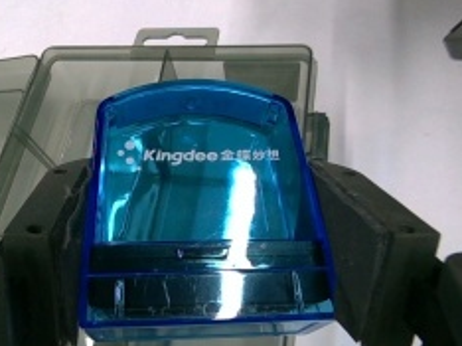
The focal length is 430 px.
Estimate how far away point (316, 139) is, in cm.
17.0
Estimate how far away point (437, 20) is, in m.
0.221
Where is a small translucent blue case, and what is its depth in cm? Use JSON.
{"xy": [208, 258], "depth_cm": 8.6}
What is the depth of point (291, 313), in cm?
8.2
